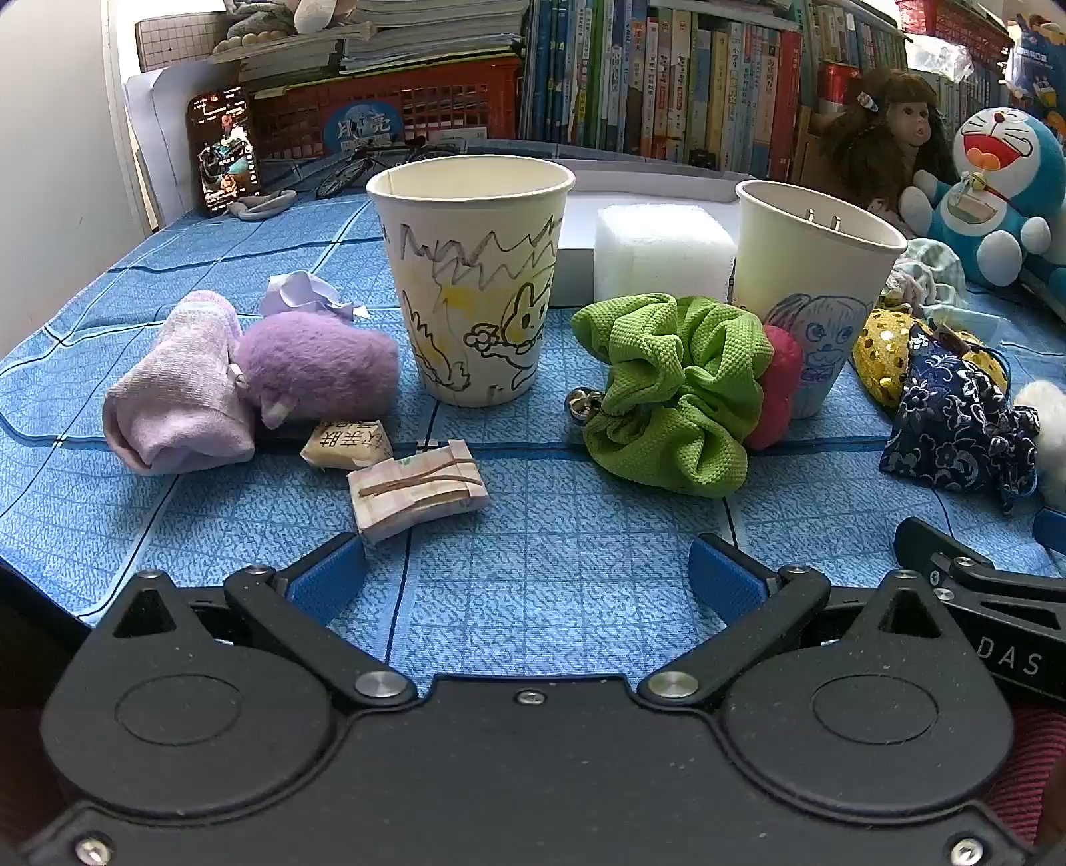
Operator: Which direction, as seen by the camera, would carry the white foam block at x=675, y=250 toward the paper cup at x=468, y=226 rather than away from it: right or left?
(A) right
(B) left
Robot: B
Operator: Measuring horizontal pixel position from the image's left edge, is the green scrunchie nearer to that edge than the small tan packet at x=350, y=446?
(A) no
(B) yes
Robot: A
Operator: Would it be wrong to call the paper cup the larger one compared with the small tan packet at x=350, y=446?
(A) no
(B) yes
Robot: A
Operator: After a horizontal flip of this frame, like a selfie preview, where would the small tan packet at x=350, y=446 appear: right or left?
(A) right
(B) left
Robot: A
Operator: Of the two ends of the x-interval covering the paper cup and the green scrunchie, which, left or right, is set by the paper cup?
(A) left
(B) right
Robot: A
